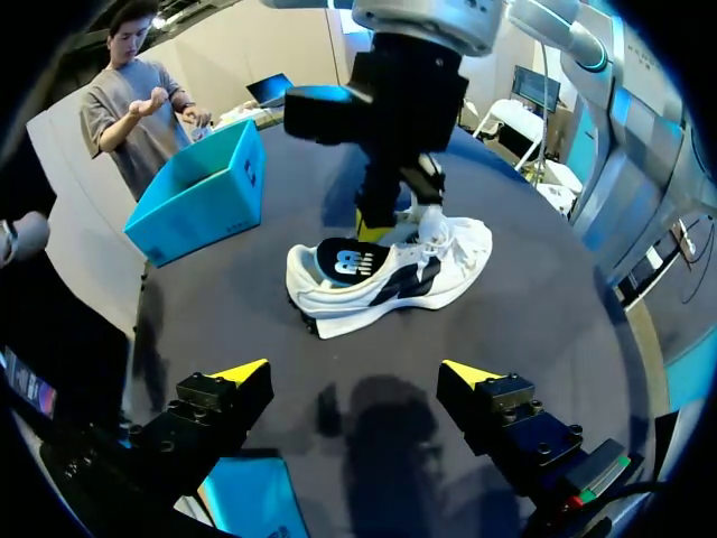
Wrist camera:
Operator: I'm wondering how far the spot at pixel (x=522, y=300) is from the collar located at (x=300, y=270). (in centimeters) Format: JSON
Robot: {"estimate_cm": 31.4}
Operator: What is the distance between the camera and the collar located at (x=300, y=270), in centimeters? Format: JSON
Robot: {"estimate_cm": 24.7}
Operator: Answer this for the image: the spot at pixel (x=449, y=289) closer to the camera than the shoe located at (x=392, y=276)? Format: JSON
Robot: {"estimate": false}
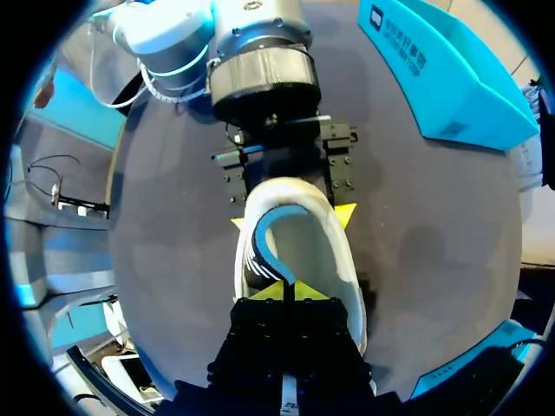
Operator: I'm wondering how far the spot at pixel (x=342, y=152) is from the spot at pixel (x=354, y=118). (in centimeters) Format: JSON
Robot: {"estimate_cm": 11.1}
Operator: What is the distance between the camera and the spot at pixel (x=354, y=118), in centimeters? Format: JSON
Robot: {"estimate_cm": 21.6}
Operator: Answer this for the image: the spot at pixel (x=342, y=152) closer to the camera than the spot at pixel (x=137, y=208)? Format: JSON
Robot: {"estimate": true}
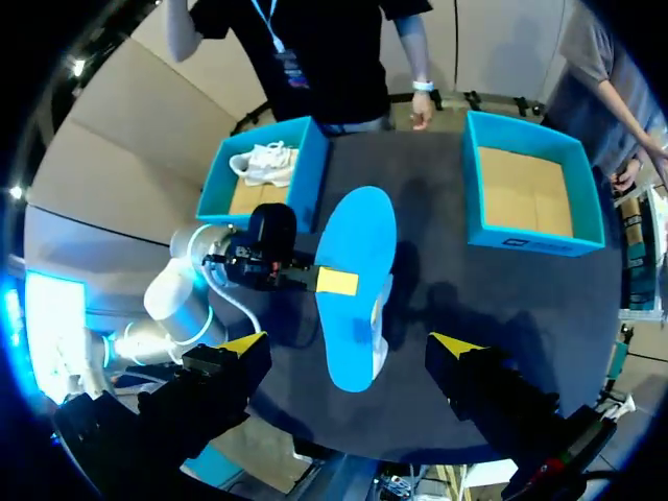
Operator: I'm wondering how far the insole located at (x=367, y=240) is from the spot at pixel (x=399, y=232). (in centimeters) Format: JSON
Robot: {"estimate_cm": 31.6}
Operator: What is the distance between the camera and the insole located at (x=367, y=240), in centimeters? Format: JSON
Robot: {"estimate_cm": 23.6}
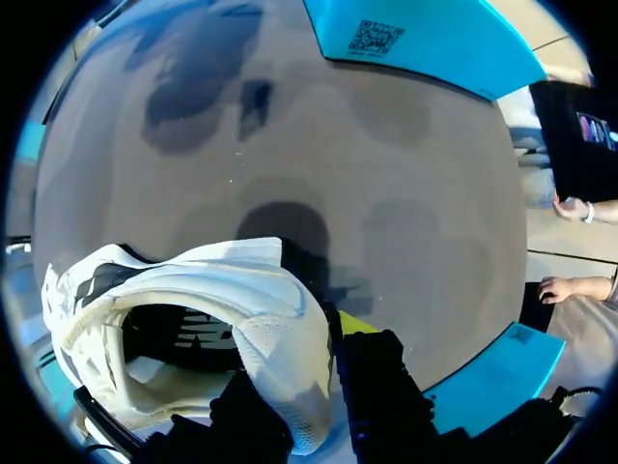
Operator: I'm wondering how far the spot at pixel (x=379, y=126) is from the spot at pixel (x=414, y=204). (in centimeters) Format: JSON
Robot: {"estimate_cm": 7.8}
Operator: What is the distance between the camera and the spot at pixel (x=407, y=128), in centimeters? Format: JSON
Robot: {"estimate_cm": 16.4}
